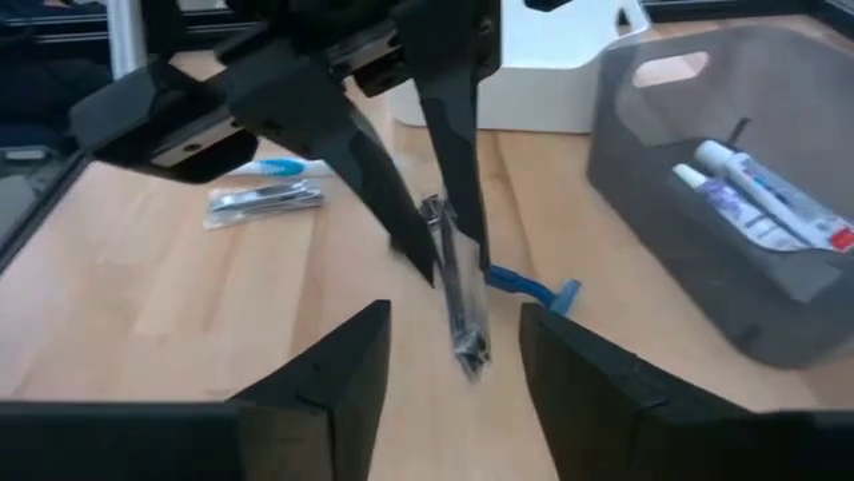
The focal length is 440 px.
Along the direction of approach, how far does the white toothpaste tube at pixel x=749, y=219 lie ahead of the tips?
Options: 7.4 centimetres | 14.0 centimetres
14.0 centimetres
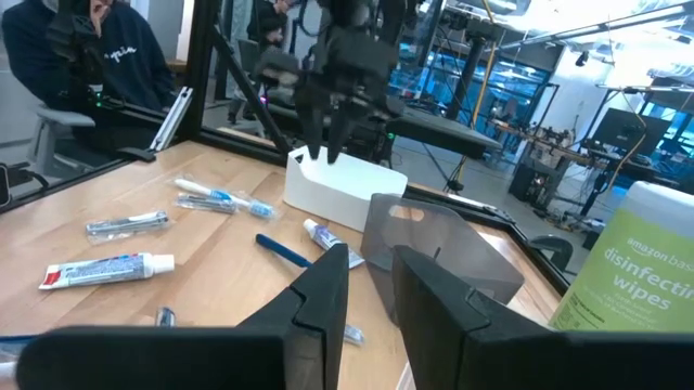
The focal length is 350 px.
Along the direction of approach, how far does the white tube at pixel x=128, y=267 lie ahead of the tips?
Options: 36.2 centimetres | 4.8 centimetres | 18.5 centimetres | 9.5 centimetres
18.5 centimetres
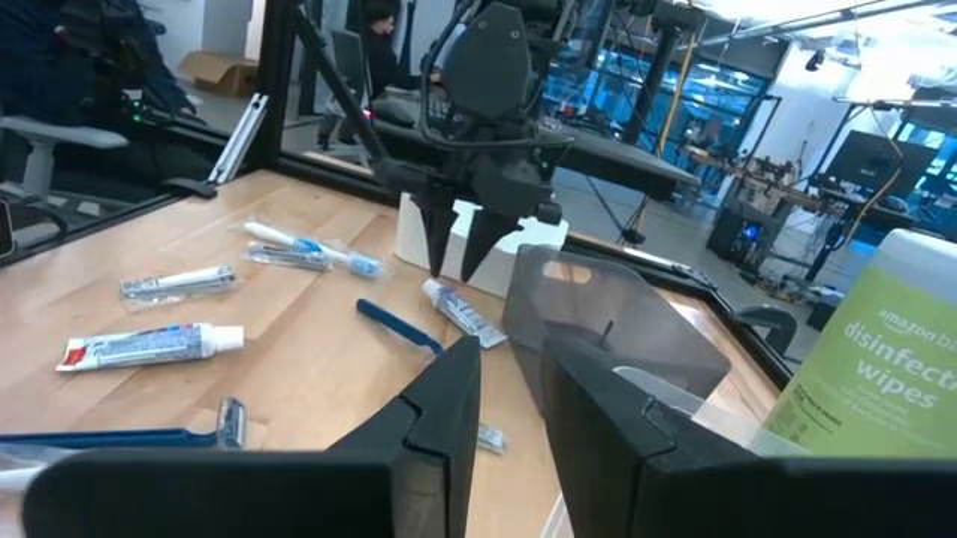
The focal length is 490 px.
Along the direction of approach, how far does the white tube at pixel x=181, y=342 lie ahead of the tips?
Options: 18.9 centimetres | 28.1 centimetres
18.9 centimetres
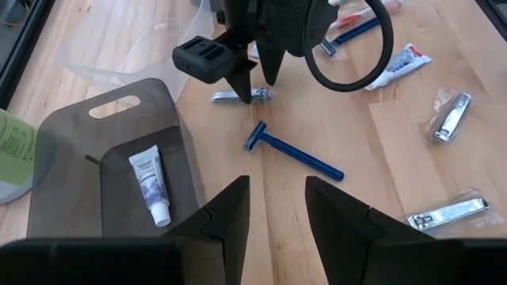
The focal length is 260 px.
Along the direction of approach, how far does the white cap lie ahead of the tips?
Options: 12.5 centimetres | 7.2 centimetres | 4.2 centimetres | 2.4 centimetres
12.5 centimetres
